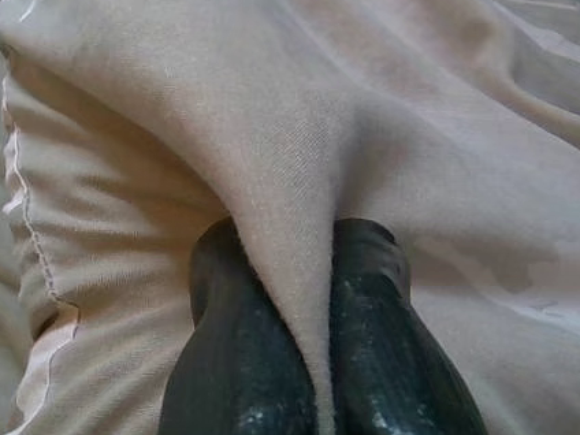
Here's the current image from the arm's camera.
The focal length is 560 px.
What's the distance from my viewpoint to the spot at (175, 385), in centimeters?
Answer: approximately 6.1 centimeters
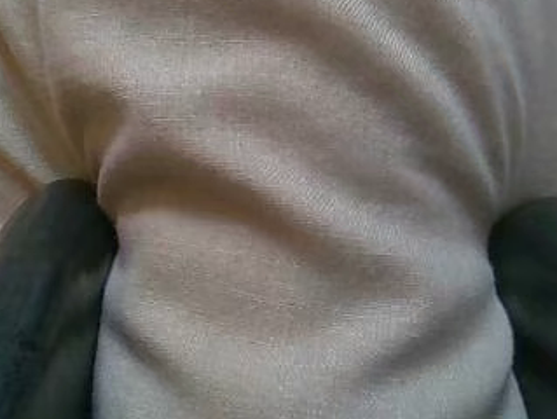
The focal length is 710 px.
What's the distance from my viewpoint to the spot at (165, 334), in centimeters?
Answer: approximately 7.4 centimeters
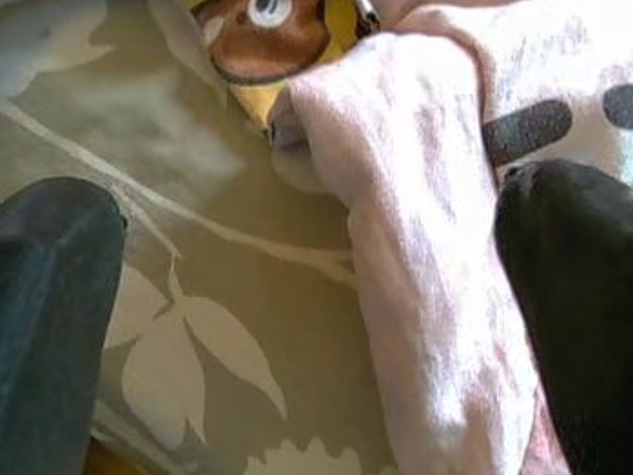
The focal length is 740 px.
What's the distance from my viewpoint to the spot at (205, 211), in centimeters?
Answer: approximately 20.4 centimeters
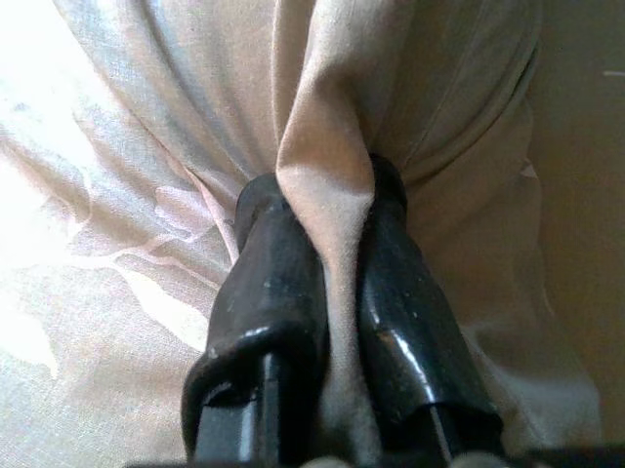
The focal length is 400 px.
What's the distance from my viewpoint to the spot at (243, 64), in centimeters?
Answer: approximately 8.1 centimeters
